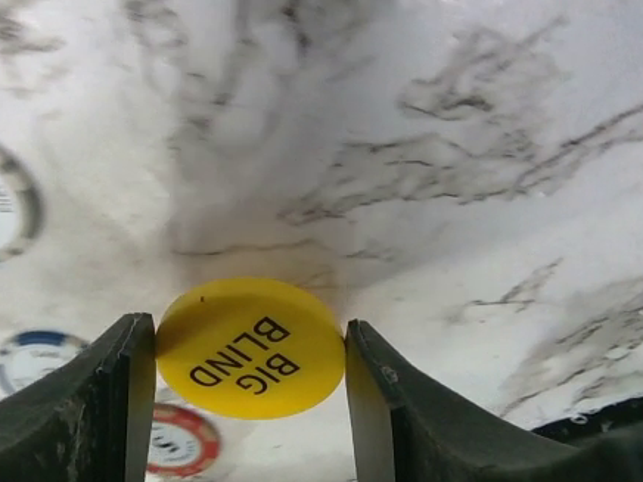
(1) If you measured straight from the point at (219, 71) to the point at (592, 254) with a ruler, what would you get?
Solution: 4.2 inches
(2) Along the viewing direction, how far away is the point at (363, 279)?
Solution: 6.4 inches
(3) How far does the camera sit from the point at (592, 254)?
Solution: 6.2 inches
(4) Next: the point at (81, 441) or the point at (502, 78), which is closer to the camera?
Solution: the point at (81, 441)
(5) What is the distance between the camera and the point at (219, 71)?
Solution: 5.1 inches
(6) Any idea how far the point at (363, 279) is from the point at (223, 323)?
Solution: 1.7 inches
